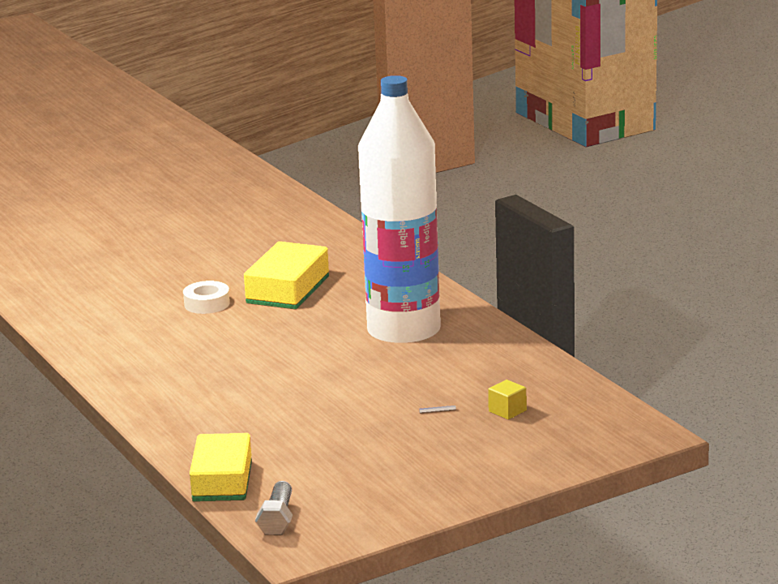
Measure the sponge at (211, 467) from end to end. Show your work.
Actual size ≈ 6.1 cm
Opposite edges: (191, 467), (250, 467)
Size in pixels = 250 - 191 = 59 px
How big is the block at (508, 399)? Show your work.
Actual size ≈ 4.1 cm
Opposite edges: (489, 399), (526, 399)
Size in pixels = 526 - 489 = 37 px
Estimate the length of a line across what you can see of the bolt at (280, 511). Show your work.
Actual size ≈ 3.1 cm
Opposite edges: (264, 501), (291, 517)
Size in pixels = √((291 - 264)² + (517 - 501)²) = 31 px
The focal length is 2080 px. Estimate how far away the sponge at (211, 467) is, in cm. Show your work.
Depth = focal length × actual size / size in pixels = 2080 × 6.1 / 59 = 215.1 cm
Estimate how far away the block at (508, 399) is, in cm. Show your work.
Depth = focal length × actual size / size in pixels = 2080 × 4.1 / 37 = 230.5 cm
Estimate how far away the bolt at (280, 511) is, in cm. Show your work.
Depth = focal length × actual size / size in pixels = 2080 × 3.1 / 31 = 208.0 cm
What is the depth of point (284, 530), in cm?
206.5
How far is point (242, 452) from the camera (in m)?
2.160
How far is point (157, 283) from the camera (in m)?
2.654
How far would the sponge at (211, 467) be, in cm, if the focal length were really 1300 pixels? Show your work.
Depth = focal length × actual size / size in pixels = 1300 × 6.1 / 59 = 134.4 cm
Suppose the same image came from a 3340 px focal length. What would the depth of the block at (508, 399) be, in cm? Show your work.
Depth = focal length × actual size / size in pixels = 3340 × 4.1 / 37 = 370.1 cm
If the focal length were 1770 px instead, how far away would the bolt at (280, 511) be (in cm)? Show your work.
Depth = focal length × actual size / size in pixels = 1770 × 3.1 / 31 = 177.0 cm
